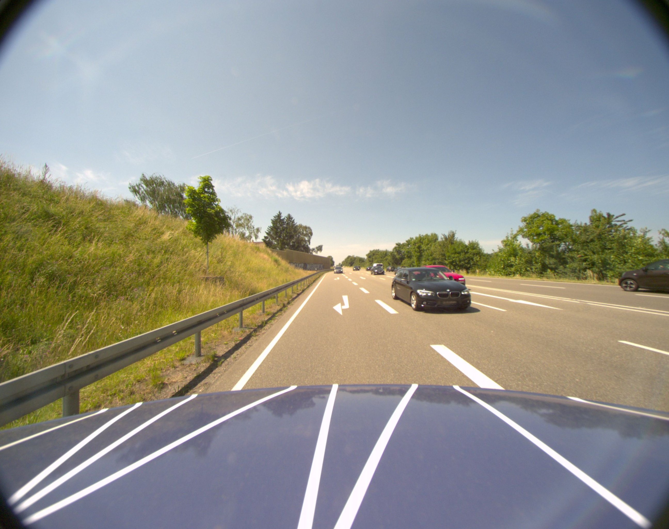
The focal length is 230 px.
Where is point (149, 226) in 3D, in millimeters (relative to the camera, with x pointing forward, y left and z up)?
(11652, 9224, 2032)

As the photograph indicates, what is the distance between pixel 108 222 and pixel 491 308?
639 inches

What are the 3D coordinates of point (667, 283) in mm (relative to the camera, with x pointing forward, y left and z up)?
(9796, -13808, -680)

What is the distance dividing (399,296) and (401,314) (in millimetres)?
1736

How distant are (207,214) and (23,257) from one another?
607 cm

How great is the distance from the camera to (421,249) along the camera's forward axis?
54225 mm

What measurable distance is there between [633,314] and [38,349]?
14944 mm

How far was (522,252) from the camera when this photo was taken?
2489 centimetres

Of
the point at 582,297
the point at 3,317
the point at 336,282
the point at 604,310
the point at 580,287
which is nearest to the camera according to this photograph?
the point at 3,317

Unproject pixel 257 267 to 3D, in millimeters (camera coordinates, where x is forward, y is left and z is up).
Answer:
(20450, 6777, -26)

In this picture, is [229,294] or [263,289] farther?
[263,289]

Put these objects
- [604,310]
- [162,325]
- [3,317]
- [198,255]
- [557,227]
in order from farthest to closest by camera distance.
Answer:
1. [557,227]
2. [198,255]
3. [604,310]
4. [162,325]
5. [3,317]

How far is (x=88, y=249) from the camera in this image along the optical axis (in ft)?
25.8

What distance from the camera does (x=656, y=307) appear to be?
7926 mm

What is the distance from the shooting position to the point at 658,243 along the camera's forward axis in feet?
51.1

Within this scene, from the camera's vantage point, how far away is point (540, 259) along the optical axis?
76.5 ft

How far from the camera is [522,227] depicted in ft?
85.4

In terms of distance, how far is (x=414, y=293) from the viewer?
8476 mm

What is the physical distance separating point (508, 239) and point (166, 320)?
32165mm

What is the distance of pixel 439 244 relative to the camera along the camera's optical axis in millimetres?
48983

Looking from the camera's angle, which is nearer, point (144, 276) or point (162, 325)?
point (162, 325)

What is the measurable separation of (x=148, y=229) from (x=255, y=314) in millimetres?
8278

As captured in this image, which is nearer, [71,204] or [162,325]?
[162,325]
